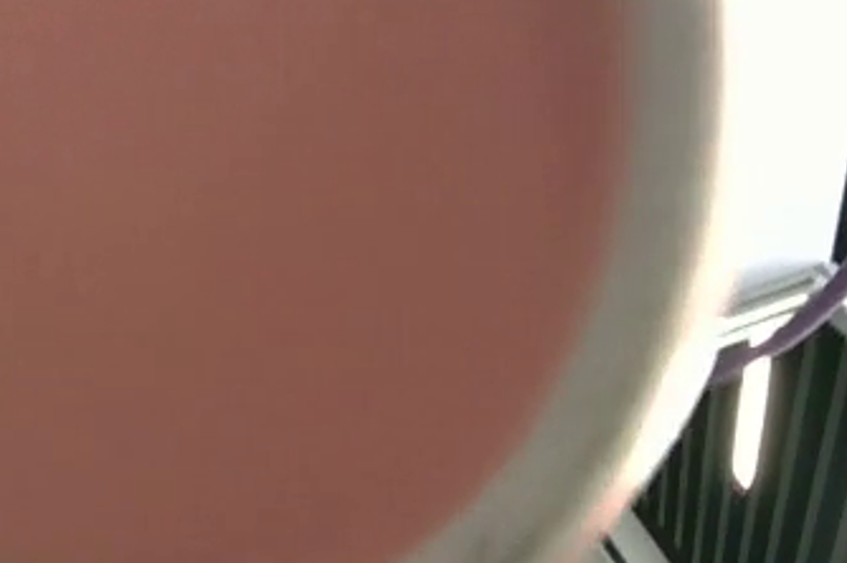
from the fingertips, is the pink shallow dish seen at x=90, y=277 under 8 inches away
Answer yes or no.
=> yes
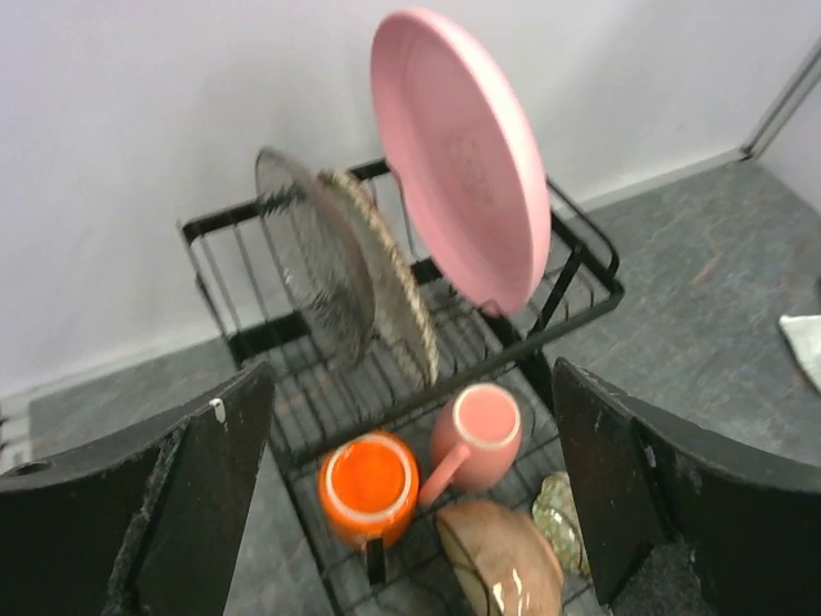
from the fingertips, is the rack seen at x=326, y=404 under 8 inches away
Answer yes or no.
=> no
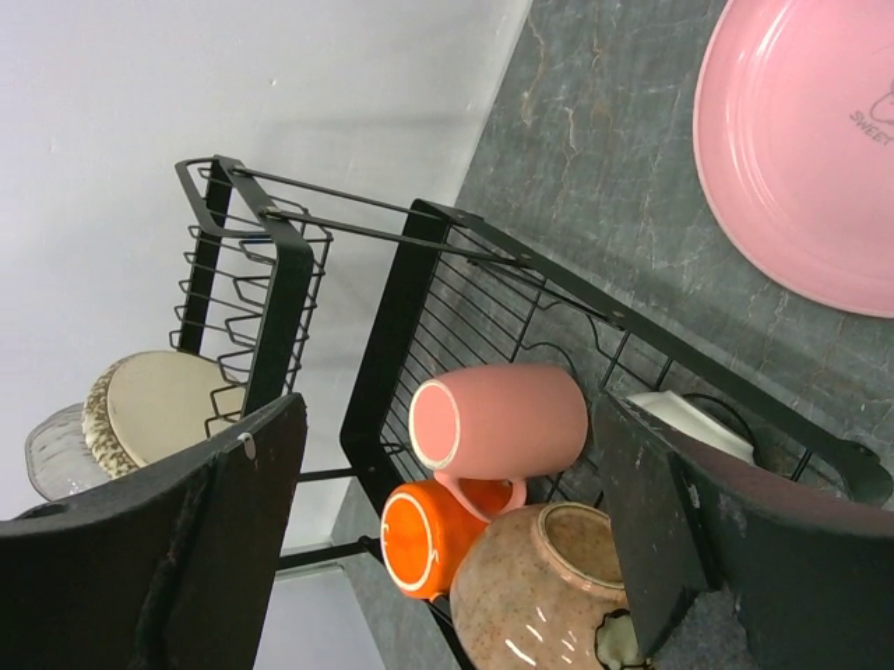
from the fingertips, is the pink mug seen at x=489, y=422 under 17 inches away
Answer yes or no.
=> yes
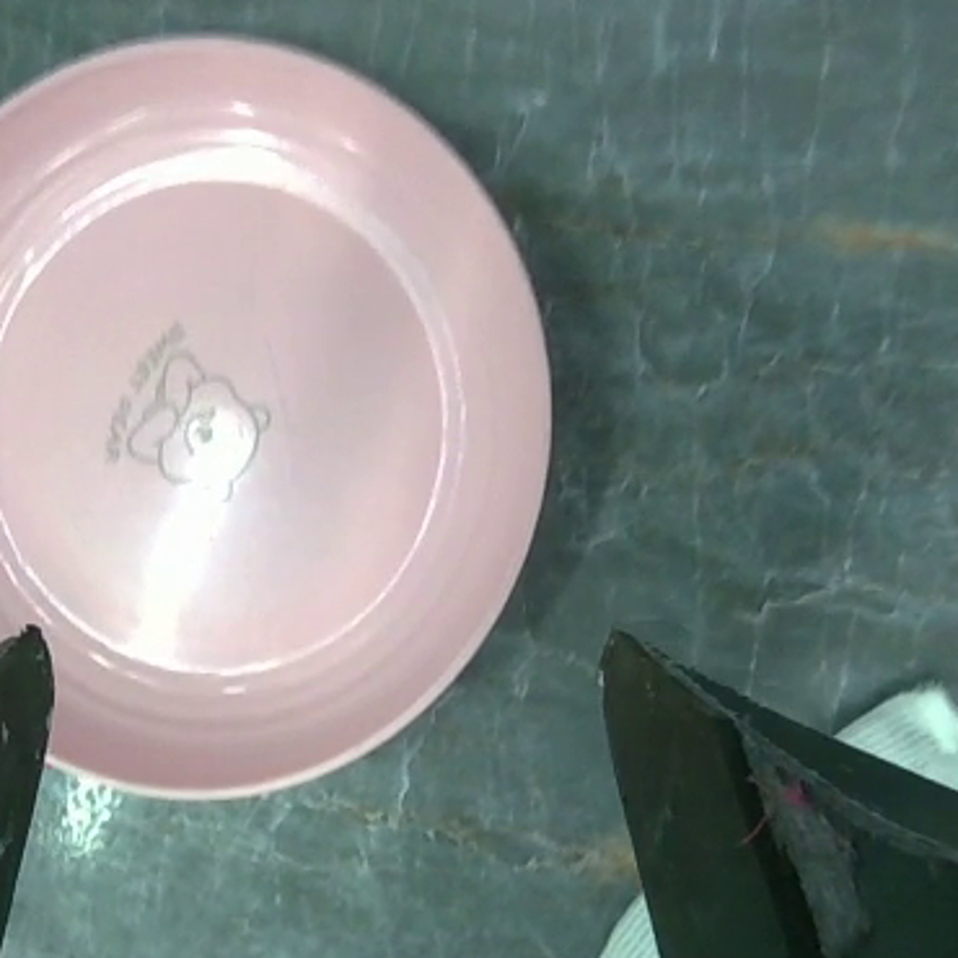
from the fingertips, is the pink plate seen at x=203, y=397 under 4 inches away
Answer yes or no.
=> no
